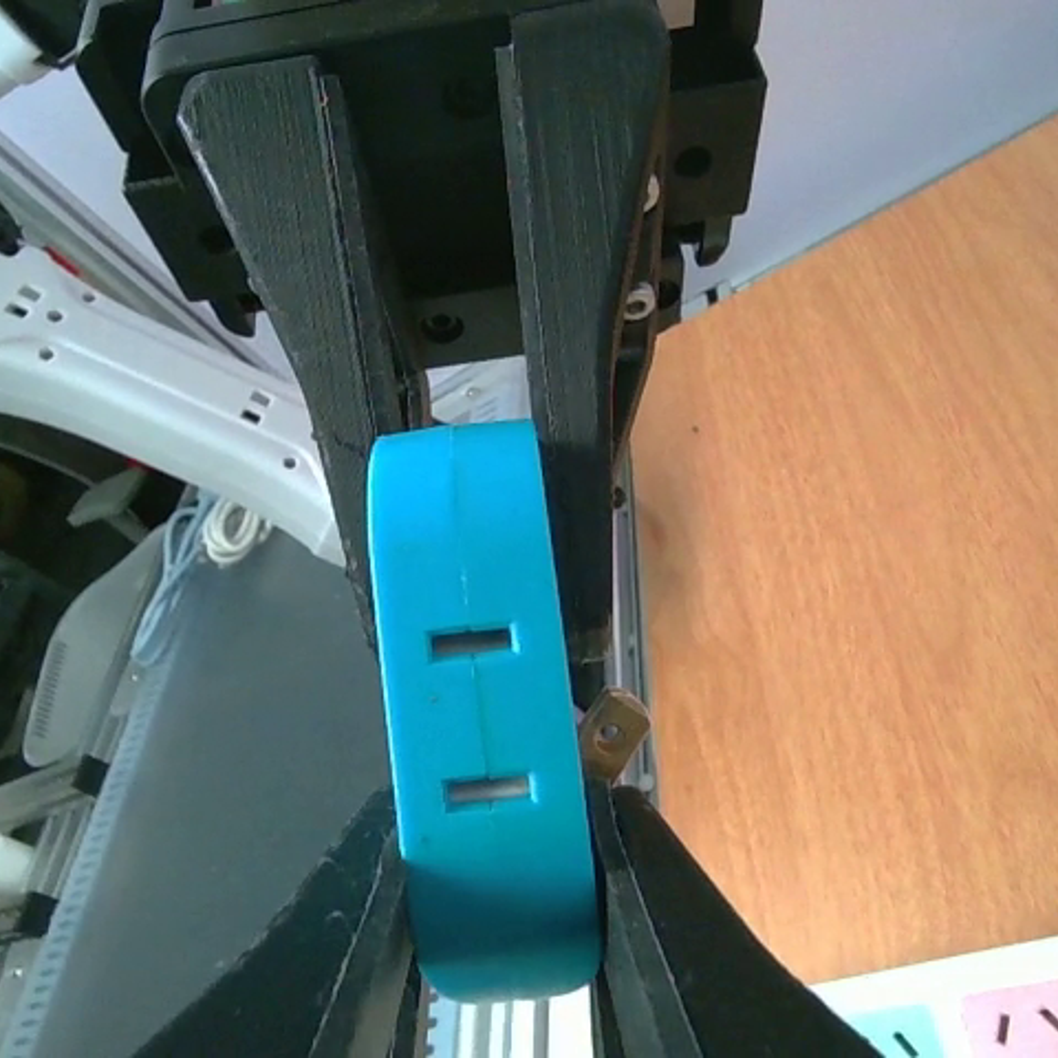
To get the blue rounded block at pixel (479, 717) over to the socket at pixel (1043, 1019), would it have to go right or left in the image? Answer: right
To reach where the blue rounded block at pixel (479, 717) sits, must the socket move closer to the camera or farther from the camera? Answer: closer
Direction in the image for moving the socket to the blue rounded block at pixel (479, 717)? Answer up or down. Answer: up
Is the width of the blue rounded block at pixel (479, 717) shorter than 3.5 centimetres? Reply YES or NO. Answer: YES.
